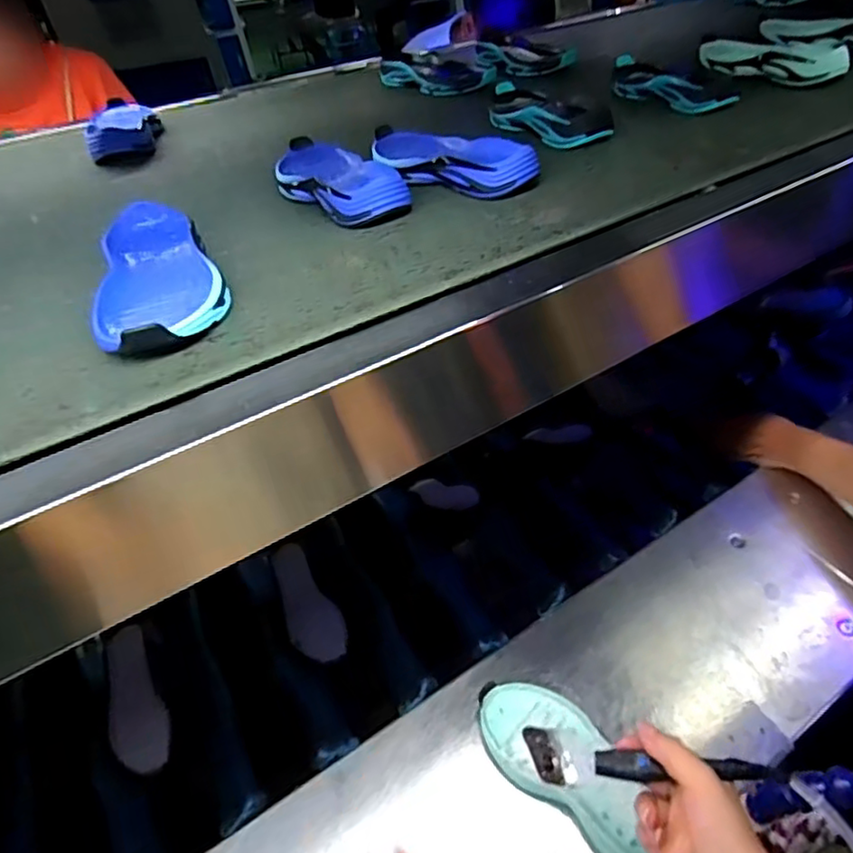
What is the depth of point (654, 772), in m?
0.419
